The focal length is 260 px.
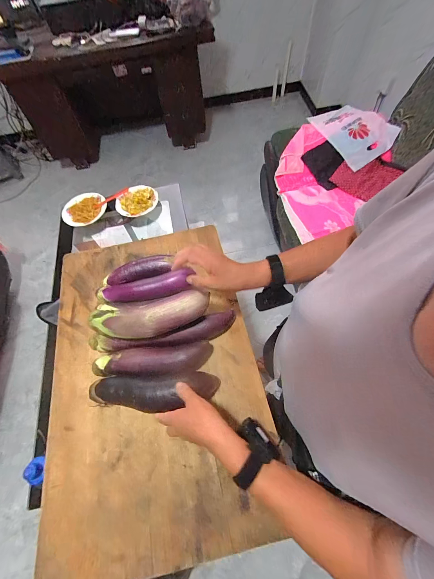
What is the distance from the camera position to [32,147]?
208.5 centimetres

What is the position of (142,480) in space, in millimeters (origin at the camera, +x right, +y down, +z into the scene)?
(-135, 344, 463)

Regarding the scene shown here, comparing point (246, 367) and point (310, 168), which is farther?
point (310, 168)

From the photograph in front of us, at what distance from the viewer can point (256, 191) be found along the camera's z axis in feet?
6.782

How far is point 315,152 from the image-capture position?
1.257m

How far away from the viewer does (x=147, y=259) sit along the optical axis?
61.4cm

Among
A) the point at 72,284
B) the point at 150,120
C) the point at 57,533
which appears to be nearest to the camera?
the point at 57,533

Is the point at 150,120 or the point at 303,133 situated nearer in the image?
the point at 303,133

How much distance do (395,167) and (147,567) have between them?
5.240ft

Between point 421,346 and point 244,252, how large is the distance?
4.973ft

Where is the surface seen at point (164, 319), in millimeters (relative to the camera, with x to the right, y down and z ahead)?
(-99, 56, 484)

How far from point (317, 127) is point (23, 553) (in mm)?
2271

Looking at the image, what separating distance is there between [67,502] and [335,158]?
1.533 m

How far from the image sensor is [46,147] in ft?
6.926

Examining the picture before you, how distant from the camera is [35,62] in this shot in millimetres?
1424

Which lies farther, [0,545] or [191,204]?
[191,204]

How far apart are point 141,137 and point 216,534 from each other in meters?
2.440

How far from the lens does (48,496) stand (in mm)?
449

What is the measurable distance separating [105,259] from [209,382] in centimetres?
41.9

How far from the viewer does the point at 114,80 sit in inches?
64.40

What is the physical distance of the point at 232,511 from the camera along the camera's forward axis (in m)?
0.428

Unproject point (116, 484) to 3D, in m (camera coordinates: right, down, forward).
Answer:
(-0.179, 0.350, 0.460)

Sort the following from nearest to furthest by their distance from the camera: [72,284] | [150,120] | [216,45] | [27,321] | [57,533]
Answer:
[57,533]
[72,284]
[27,321]
[216,45]
[150,120]
